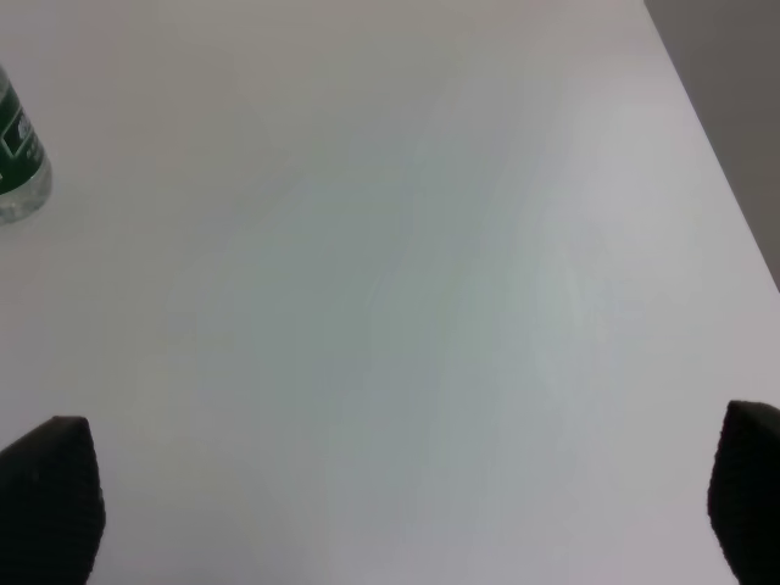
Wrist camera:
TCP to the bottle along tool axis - 29.5cm
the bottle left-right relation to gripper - left
